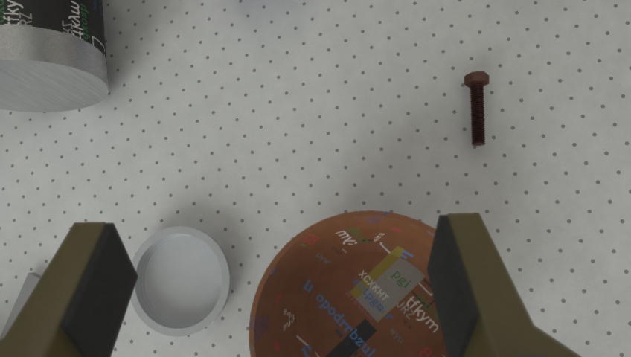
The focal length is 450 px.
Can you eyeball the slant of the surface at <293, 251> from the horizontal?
81 deg.

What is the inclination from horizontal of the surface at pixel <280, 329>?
60 deg.

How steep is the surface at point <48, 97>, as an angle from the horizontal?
90 deg.

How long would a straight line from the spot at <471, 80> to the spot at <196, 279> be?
6.2 inches.

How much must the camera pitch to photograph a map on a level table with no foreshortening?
12 deg.

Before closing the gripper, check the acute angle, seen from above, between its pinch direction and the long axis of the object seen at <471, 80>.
88 deg.

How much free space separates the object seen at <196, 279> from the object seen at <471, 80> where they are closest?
4.9 inches.

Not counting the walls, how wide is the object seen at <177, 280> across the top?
1.7 inches.

